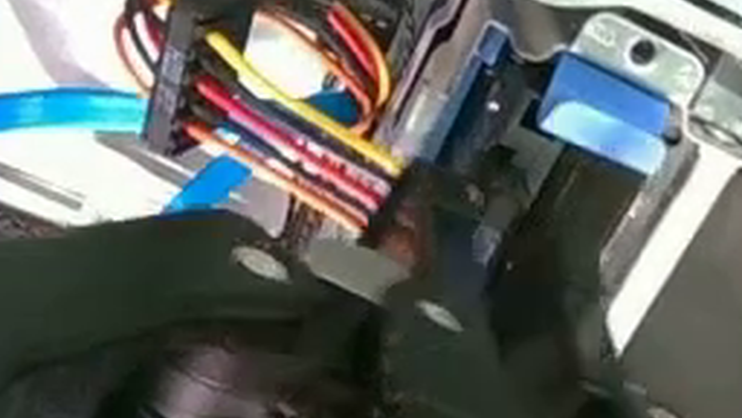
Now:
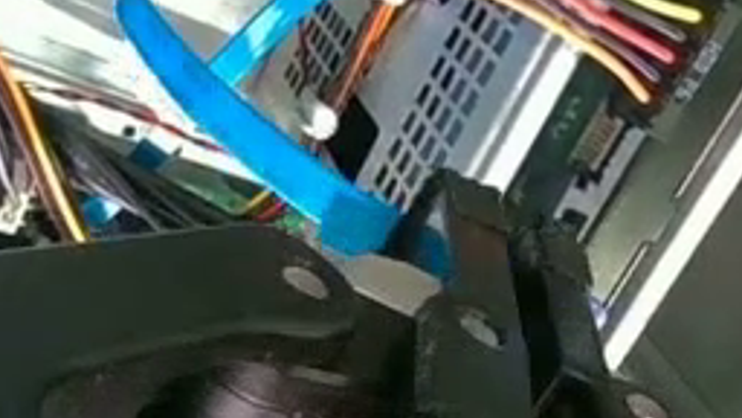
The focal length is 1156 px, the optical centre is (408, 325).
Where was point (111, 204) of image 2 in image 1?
hidden
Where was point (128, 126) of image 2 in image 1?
hidden
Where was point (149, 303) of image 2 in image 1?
on the gripper
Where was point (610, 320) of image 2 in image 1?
out of view
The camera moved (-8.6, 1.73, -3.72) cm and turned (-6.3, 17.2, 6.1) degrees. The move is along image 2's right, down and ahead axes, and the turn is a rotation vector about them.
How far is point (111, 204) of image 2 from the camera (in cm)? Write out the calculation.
In image 1: hidden, so can't triangulate
Depth ~ 28.6 cm
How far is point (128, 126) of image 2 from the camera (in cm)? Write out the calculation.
In image 1: hidden, so can't triangulate
Depth ~ 27.5 cm
